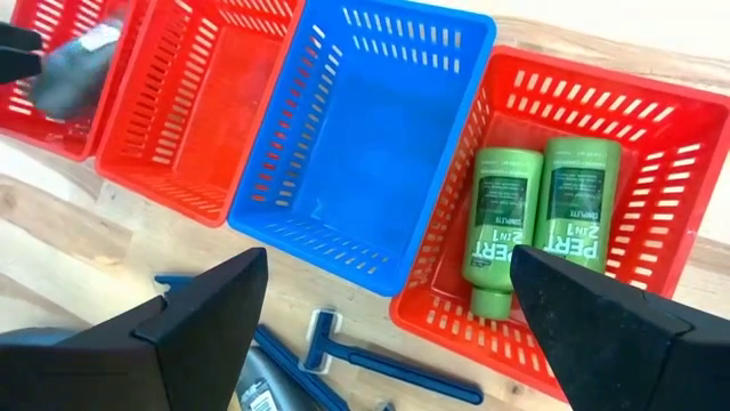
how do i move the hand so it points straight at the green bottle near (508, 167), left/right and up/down Right by 70 mm, up by 2 mm.
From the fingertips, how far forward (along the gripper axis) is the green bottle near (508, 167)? 107 mm.
